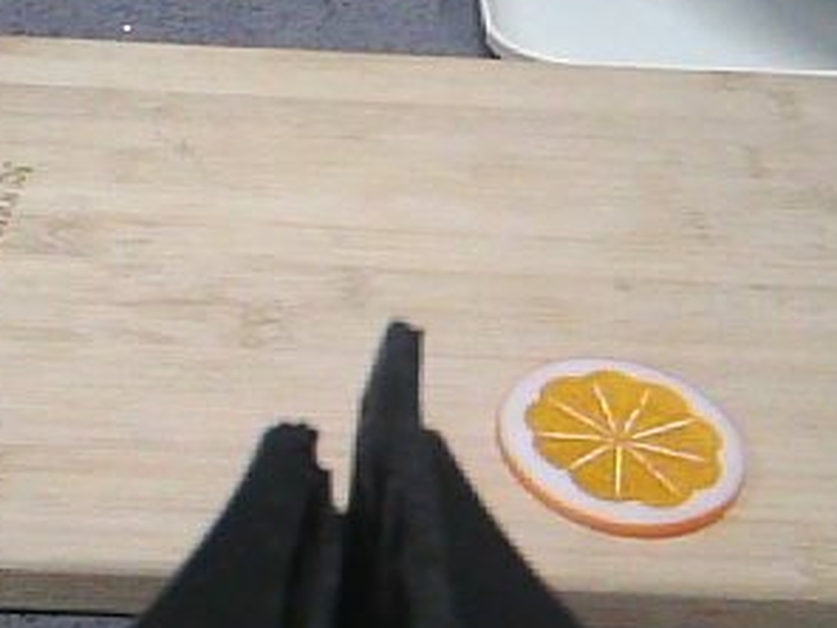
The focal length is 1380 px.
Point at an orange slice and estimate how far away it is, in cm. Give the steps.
Pixel: (612, 442)
Opposite edges: (502, 407), (738, 486)
Size in the image = √((738 − 502)² + (486 − 407)²) = 249 px
True size ≈ 5.7 cm
Distance = focal length × true size ÷ size in the image = 1380 × 5.7 ÷ 249 = 31.6 cm
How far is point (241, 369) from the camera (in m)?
0.350
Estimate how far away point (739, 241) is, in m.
0.409
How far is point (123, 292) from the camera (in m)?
0.373
